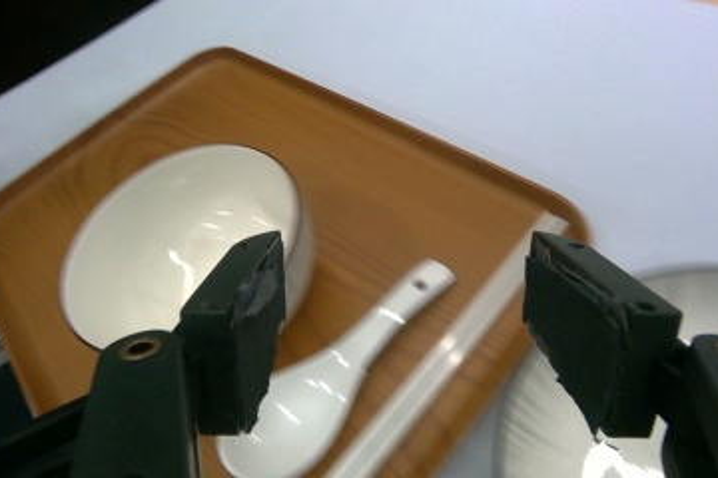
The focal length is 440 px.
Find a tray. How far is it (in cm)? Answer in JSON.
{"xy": [411, 202], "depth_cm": 26.2}
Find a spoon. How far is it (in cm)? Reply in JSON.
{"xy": [306, 405], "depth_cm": 19.3}
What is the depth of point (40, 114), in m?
0.423
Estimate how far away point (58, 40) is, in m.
0.569
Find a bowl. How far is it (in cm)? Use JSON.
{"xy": [214, 194], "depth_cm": 22.9}
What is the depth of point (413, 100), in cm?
32.0
